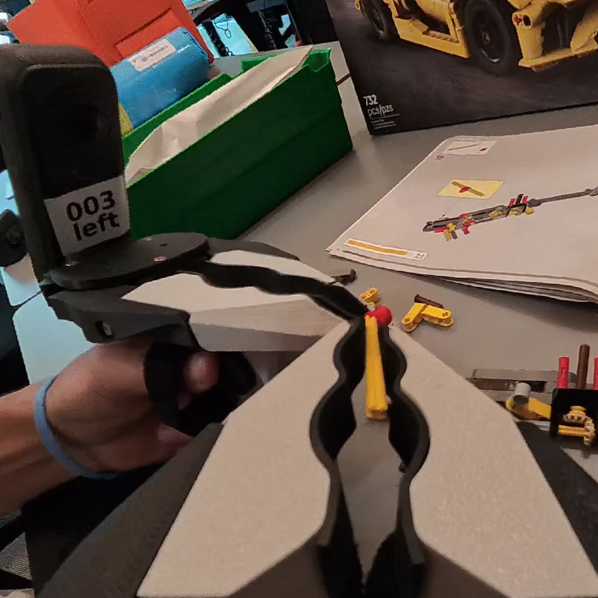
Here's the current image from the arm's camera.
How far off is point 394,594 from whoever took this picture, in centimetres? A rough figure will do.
18
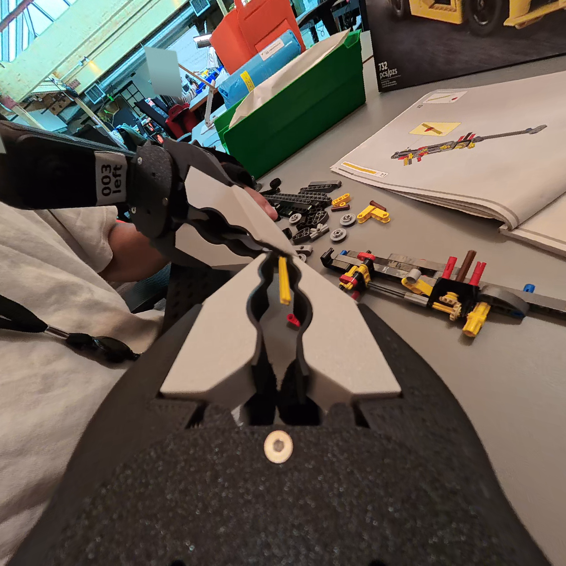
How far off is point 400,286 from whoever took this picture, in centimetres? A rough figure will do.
20
